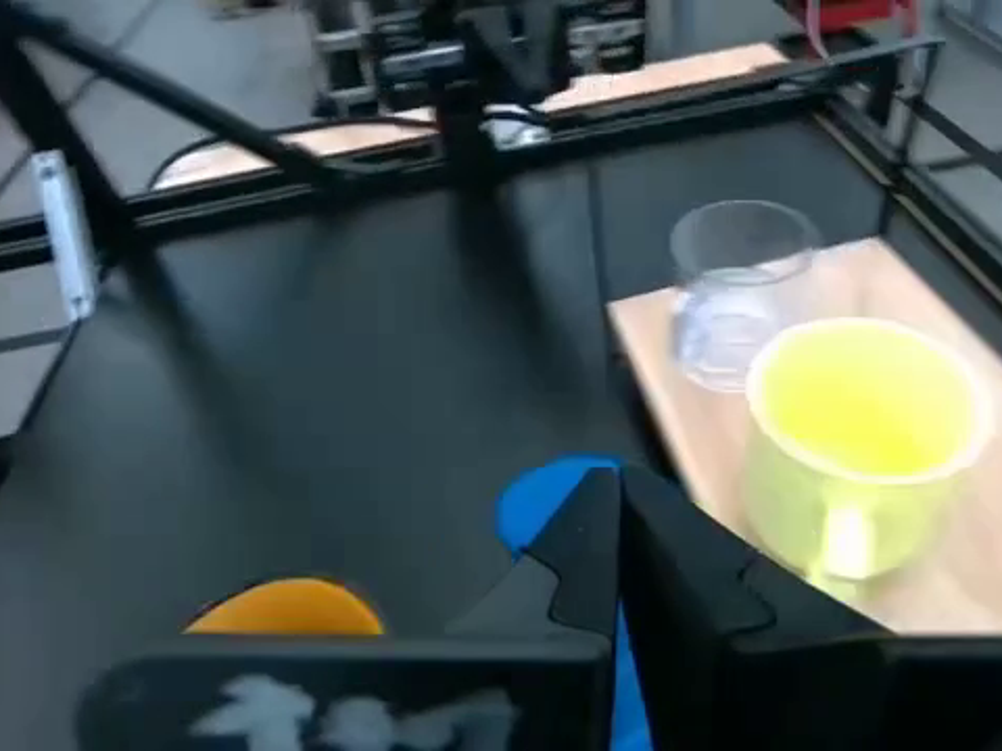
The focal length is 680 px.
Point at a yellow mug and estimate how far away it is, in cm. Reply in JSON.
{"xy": [867, 397], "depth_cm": 28.9}
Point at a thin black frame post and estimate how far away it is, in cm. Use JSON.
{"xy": [24, 101], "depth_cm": 58.3}
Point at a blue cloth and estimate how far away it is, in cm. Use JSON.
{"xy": [537, 493], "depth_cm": 40.7}
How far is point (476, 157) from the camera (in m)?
0.677
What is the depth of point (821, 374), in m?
0.290
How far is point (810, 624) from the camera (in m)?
0.058
